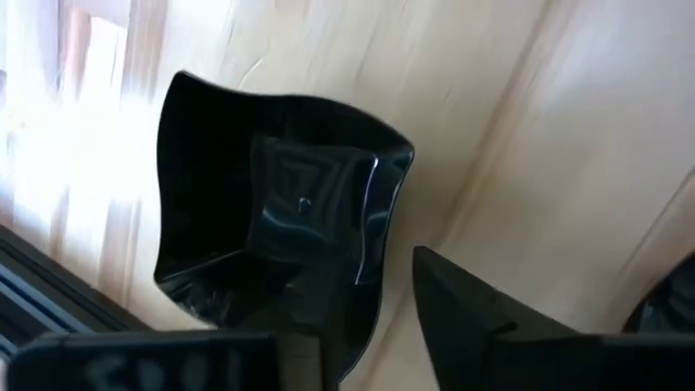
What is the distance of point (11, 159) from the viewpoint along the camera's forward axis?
19.8cm

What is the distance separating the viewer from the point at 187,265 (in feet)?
0.42

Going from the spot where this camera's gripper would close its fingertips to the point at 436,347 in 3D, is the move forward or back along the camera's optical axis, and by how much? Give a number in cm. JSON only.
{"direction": "back", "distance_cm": 2.4}

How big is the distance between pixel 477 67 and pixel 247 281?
10.9 centimetres

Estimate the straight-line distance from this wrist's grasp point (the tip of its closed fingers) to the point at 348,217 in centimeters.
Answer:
2.4

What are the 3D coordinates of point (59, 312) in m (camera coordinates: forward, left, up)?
(0.186, 0.155, -0.061)

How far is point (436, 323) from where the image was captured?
85mm

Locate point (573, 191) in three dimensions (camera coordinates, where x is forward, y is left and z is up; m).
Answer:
(0.107, -0.068, 0.002)

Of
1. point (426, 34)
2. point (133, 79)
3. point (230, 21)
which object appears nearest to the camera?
point (426, 34)

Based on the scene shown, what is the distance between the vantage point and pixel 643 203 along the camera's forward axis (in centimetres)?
10.1

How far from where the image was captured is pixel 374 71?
120mm

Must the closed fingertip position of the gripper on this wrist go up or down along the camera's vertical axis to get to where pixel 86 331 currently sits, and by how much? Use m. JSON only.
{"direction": "down", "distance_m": 0.050}

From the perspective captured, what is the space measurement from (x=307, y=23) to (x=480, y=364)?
0.12 m

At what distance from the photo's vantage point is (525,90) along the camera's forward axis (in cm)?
10.6

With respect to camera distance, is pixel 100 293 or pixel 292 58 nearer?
pixel 292 58

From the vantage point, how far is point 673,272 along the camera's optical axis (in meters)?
0.10

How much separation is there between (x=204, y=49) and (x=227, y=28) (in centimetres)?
1.4

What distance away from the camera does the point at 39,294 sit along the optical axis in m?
0.19

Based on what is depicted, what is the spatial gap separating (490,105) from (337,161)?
0.173ft

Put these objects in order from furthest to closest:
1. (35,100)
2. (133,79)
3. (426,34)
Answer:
(35,100) → (133,79) → (426,34)

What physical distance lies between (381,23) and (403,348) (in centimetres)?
11.9

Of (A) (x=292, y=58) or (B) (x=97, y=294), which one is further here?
(B) (x=97, y=294)

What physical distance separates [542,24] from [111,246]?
21.4 centimetres

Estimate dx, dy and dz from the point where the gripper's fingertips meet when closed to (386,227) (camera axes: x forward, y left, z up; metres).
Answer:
(0.015, -0.002, 0.009)

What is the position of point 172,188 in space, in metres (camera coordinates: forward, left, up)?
(0.123, 0.063, 0.004)

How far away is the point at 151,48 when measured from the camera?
150 mm
